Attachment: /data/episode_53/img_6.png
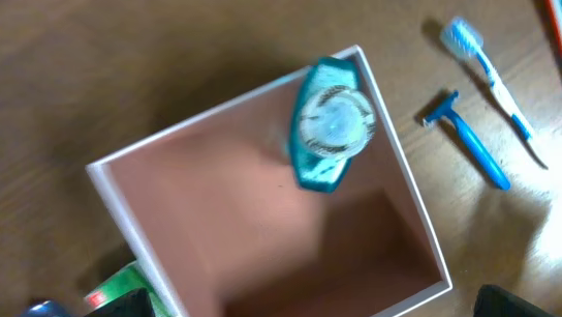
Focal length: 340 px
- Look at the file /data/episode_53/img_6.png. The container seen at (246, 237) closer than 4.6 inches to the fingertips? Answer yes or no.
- No
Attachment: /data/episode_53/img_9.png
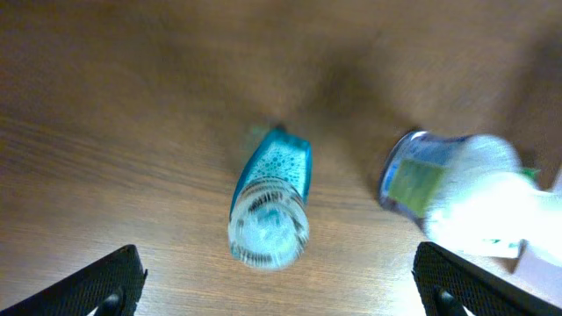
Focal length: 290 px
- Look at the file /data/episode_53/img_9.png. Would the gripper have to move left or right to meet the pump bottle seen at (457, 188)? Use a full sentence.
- In the photo, the pump bottle seen at (457, 188) is found to the right of the gripper.
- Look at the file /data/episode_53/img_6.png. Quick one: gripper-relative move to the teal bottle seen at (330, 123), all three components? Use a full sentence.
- The three-part move needed to put the fingertips on the teal bottle seen at (330, 123) is 0.2 inches to the right, 1.3 inches up and 2.7 inches forward.
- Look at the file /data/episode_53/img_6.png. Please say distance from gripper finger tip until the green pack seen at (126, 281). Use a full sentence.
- The straight-line distance between the gripper tips and the green pack seen at (126, 281) is 10.4 inches.
